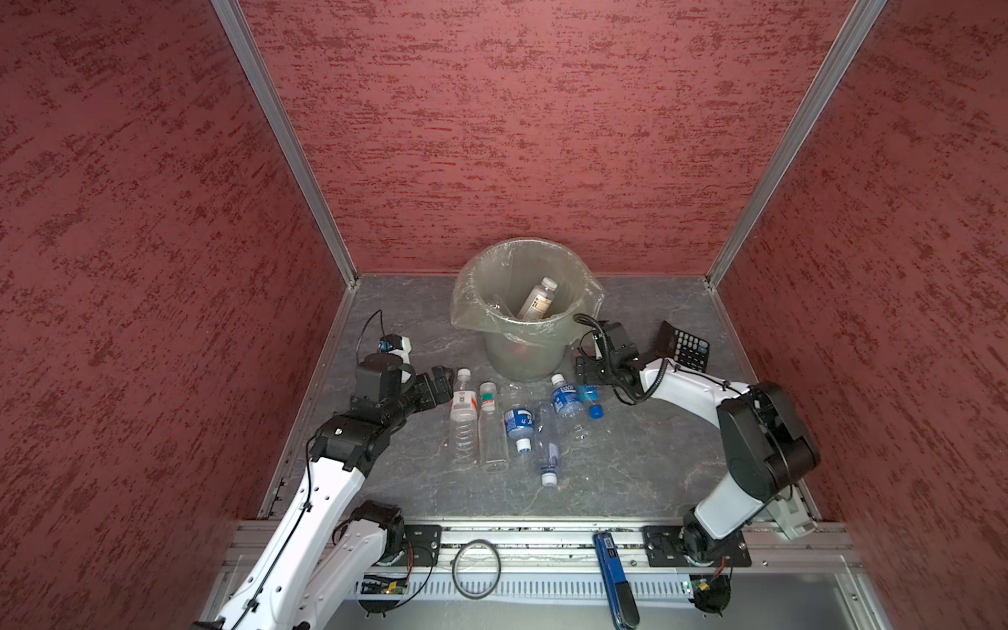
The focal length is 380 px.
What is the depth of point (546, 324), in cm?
76.6
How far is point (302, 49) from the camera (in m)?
0.779
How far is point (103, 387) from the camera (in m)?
0.522
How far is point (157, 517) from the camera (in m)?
0.604
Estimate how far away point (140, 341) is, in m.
0.571
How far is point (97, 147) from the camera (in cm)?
51.2
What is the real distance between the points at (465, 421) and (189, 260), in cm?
60.3
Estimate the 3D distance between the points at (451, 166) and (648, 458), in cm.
85.5
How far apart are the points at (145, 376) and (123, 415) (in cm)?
5.9
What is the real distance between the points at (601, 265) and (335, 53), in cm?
87.5
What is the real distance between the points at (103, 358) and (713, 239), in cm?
135.7
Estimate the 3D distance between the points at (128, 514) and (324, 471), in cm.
34.5
